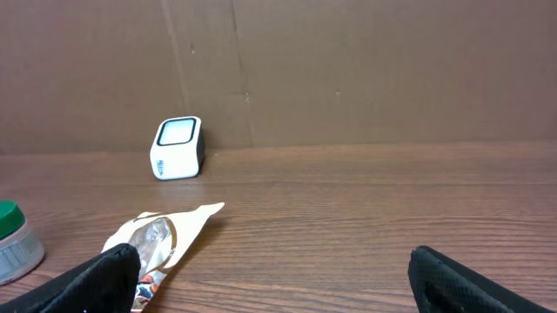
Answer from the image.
(1) To get my fingers lined up with the jar at (22, 250), which way and how far do I move sideways (metres)?
Solution: 0.311 m to the left
(2) To get my fingers lined up with the packet at (161, 233), which way and how far do I move sideways (metres)?
Solution: 0.139 m to the left
(3) Quick check: fingertips to the packet at (161, 233), along the approach axis, how far (metres)?
Solution: 0.196 m
(4) How far into the scene is the jar at (22, 250), counting from the camera (metres)?
Solution: 0.342 m
